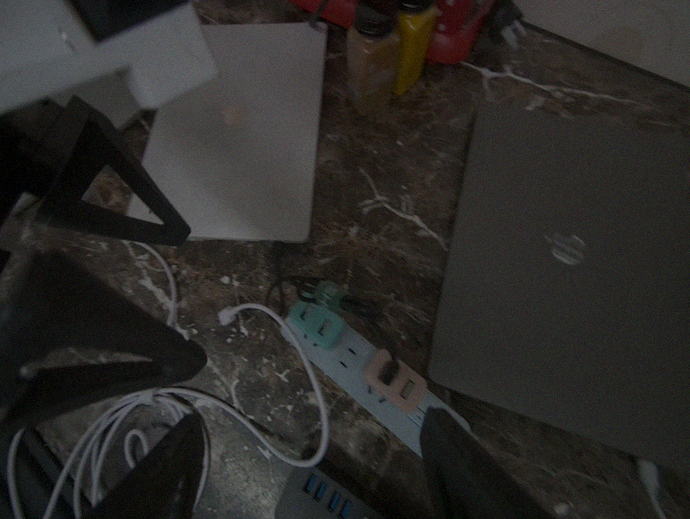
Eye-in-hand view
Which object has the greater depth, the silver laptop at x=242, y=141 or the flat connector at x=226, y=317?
silver laptop
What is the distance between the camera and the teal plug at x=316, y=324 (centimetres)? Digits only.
22.3
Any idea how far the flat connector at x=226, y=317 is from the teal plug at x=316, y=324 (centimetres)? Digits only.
11.7
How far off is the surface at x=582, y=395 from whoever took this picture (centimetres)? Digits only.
27.5
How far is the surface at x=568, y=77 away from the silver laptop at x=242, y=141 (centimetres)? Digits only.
40.8
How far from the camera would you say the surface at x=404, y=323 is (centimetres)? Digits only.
30.0
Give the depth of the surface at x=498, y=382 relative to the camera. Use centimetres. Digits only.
27.6
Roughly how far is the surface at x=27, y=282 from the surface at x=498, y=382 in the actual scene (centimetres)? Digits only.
31.4
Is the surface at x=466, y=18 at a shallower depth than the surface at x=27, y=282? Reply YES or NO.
NO
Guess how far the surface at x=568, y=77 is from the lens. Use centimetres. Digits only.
39.4
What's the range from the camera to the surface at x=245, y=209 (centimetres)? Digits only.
31.6
